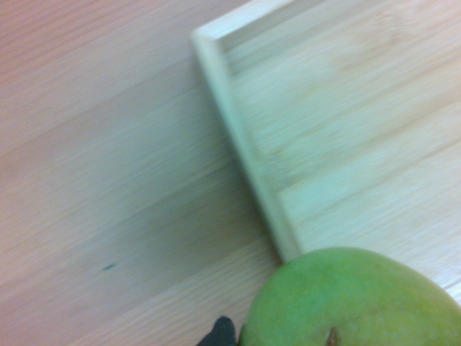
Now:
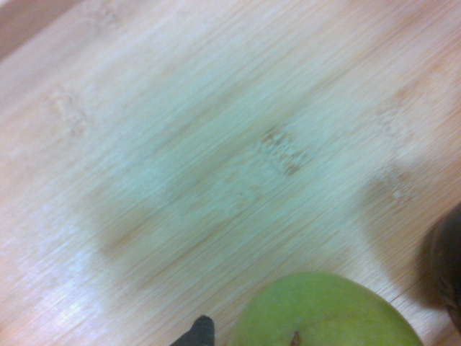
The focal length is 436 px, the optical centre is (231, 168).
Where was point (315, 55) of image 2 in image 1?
out of view
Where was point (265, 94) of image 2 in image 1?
out of view
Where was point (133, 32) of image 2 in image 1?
out of view
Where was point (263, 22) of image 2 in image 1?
out of view
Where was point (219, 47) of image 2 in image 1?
out of view
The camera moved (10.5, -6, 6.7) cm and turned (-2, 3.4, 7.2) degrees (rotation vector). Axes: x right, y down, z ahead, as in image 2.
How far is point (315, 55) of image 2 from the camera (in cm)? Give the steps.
Same point in image 1: out of view, so can't triangulate
Depth by eye ~ 15.4 cm
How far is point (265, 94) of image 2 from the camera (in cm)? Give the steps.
Same point in image 1: out of view, so can't triangulate
Depth by eye ~ 15.1 cm
